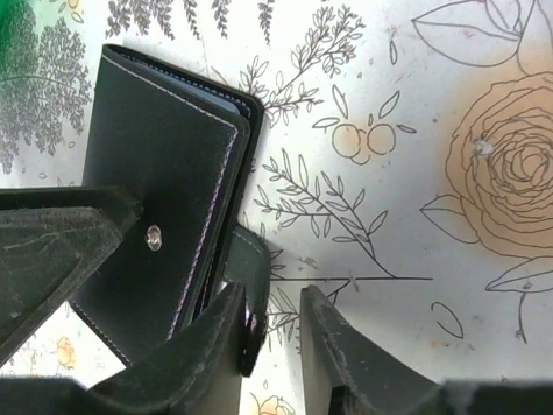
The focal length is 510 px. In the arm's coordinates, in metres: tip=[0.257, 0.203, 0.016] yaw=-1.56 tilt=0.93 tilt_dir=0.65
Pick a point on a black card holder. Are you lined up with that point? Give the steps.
Black card holder: at (176, 124)
Spot straight below the gripper: (296, 288)
Error right in the image ≈ -0.037 m
Error up in the image ≈ 0.051 m
Image right, in the arm's axes = (cos(yaw), sin(yaw)) = (cos(-1.56), sin(-1.56)) = (0.011, -1.000)
Image up, in the arm's axes = (-sin(yaw), cos(yaw)) = (1.000, 0.011)
Move = error right * image right + error up * image up = -0.037 * (0.011, -1.000) + 0.051 * (1.000, 0.011) = (0.051, 0.038) m
Target = tip + move = (0.257, 0.203) + (0.051, 0.038) = (0.308, 0.241) m
Distance to move = sqrt(0.051^2 + 0.038^2) = 0.064 m
Lined up (within 0.02 m)? 0.064 >= 0.02, so no
